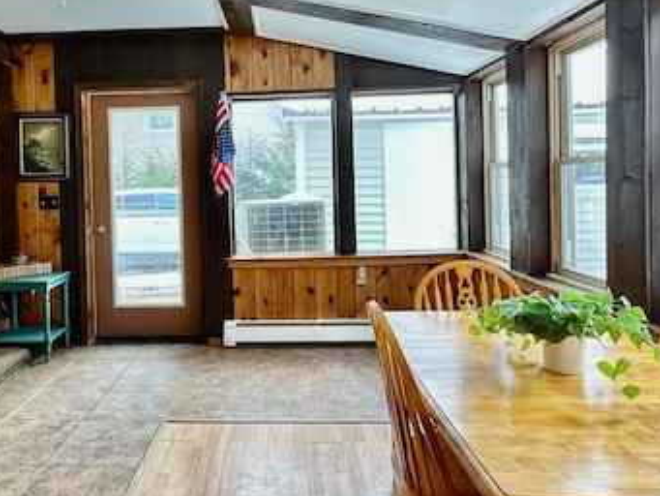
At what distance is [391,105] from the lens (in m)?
4.76

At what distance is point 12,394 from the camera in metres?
3.54

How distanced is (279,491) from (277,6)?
2.83m

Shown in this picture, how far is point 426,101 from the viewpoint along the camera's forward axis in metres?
4.79

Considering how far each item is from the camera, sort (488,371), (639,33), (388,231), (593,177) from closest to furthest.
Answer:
1. (488,371)
2. (639,33)
3. (593,177)
4. (388,231)

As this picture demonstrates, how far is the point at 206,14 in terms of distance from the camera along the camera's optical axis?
13.1ft

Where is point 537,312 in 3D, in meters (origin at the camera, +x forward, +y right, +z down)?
(1.79, 0.59, 0.18)

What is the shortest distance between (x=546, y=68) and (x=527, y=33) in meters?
0.25

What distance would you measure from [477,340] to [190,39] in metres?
3.41

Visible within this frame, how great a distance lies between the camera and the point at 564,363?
1838 mm

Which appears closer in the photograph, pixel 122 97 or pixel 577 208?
pixel 577 208

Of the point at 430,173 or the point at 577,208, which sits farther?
the point at 430,173

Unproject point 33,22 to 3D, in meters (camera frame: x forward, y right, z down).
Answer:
(3.97, -2.20, -1.68)

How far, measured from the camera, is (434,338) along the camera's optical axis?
7.37 feet

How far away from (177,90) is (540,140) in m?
2.74

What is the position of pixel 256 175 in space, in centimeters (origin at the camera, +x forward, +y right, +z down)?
(470, -62, -61)

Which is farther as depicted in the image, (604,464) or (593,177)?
(593,177)

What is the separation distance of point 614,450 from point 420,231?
3580mm

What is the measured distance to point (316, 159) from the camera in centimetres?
472

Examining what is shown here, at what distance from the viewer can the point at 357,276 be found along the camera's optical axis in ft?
15.5

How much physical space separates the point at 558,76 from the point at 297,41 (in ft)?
6.46

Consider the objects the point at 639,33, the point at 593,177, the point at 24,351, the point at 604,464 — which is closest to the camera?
the point at 604,464

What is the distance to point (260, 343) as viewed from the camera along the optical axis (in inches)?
185
